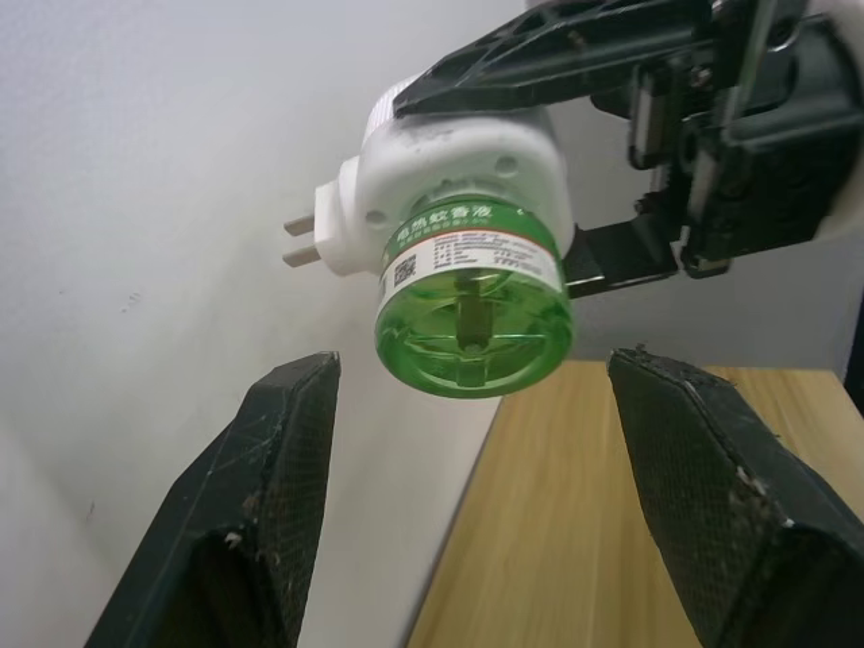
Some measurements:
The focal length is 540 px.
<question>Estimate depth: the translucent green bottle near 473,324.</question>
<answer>0.109 m</answer>
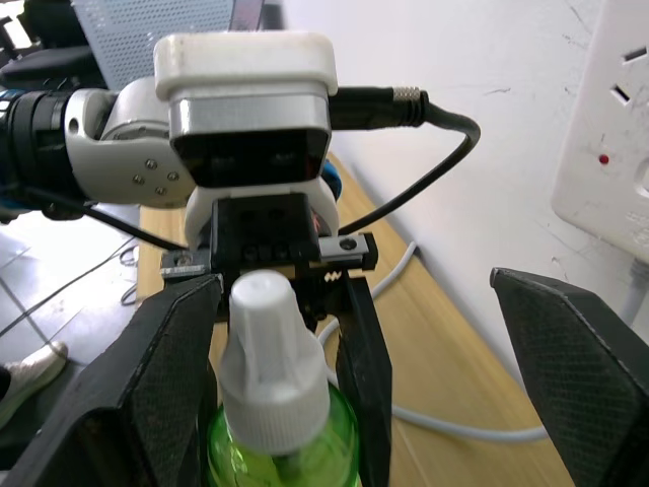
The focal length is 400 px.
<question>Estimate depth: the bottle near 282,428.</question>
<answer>0.097 m</answer>
